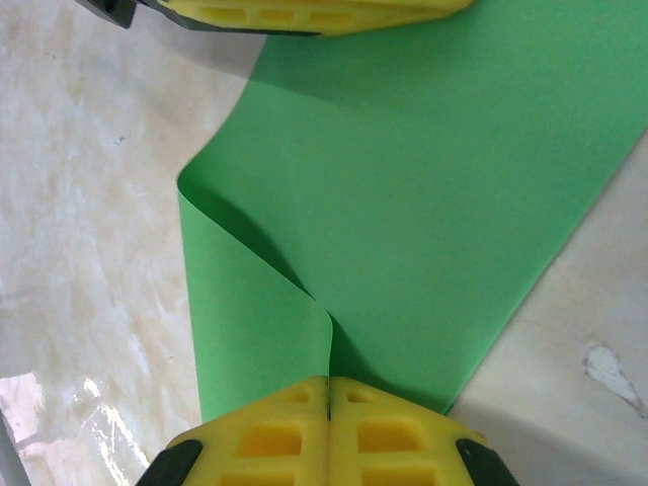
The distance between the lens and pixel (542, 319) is 3 in.
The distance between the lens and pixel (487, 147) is 3 in.
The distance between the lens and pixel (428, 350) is 3 in.
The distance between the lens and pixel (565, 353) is 3 in.
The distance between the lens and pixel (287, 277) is 4 in.
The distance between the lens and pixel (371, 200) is 4 in.
